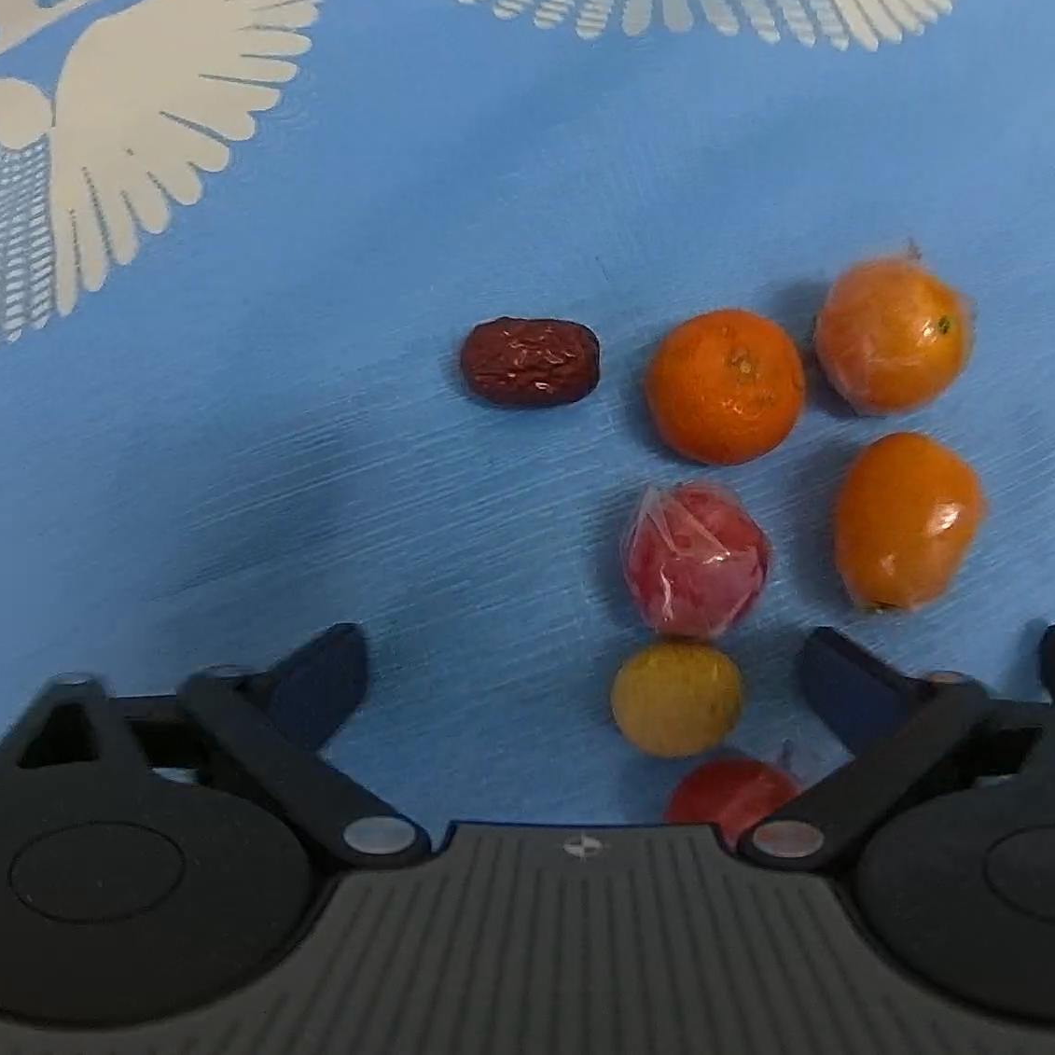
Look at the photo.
**Question:** Between the dark date and the wrapped red fruit located at (696, 558), which would max() with key set to pixel x return, the wrapped red fruit located at (696, 558) or the dark date?
**Answer:** The wrapped red fruit.

**Question:** Which is horizontally closer to the image's left edge, the wrapped red fruit located at (696, 558) or the dark date?
**Answer:** The dark date.

**Question:** Which of the small yellow fruit located at (677, 695) or the dark date would a wiper moving downward from the image's top border reach sooner?
**Answer:** The dark date.

**Question:** Scanning the photo from top to bottom, do you reach the dark date after the wrapped red fruit located at (696, 558)?
**Answer:** No.

